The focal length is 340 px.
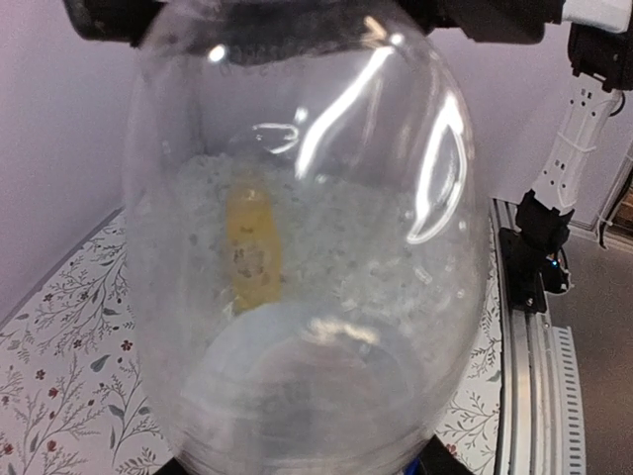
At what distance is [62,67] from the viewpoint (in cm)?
40.9

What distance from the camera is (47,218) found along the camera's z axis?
46.5 centimetres

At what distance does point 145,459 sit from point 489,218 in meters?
0.70

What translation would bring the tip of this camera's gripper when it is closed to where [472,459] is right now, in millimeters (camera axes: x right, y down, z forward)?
(174, 195, 190)

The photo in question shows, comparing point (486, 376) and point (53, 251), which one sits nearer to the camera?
point (486, 376)

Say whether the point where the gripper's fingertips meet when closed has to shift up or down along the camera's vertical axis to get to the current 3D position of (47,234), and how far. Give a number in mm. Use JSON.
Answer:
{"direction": "up", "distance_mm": 51}

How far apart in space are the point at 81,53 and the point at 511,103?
2.635ft

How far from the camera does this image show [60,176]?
1.558 feet

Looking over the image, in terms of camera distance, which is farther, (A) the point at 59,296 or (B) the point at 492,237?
(B) the point at 492,237

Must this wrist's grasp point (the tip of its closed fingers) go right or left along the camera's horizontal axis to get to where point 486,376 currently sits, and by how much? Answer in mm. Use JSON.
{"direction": "right", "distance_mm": 219}

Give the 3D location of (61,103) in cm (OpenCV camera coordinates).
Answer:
(-42.6, -22.0, 43.4)

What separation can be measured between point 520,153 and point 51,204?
0.91 m

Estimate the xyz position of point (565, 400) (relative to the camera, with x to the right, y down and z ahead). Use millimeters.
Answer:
(333, 220, 322)

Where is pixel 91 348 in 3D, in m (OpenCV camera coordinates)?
(-0.300, 0.156, 0.371)

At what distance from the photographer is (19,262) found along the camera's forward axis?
41.7 centimetres

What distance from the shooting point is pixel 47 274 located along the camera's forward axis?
47.0 centimetres

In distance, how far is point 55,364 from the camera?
342mm

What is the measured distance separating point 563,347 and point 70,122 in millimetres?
876

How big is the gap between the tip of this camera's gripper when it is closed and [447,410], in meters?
0.32

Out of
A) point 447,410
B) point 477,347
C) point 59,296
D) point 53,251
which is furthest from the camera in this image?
point 53,251

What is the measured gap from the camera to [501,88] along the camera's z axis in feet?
1.77

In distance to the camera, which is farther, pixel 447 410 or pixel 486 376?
pixel 486 376

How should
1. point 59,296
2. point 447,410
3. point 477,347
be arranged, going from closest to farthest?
1. point 447,410
2. point 477,347
3. point 59,296

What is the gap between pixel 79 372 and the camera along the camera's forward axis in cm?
34.1

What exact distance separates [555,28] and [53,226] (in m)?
0.98

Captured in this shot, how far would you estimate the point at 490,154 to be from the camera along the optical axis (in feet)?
2.07

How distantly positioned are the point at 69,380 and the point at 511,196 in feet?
2.89
